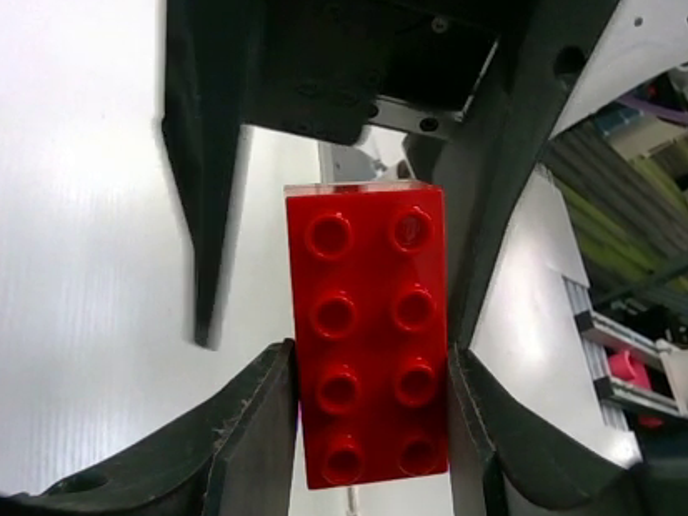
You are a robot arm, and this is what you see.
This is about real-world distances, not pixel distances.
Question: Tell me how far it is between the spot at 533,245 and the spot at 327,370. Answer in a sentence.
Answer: The direct distance between the spot at 533,245 and the spot at 327,370 works out to 903 mm.

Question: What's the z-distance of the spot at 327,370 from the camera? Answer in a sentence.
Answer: The distance between the lens and the spot at 327,370 is 137 mm.

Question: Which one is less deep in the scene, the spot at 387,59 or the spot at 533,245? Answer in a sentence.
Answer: Depth-wise, of the spot at 387,59 and the spot at 533,245, the nearer is the spot at 387,59.

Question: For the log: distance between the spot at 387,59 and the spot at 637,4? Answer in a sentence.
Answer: The actual distance between the spot at 387,59 and the spot at 637,4 is close to 339 mm.

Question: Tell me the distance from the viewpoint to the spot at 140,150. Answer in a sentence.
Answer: The camera depth at the spot at 140,150 is 509 mm.

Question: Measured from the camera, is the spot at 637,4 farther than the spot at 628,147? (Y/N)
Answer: N.

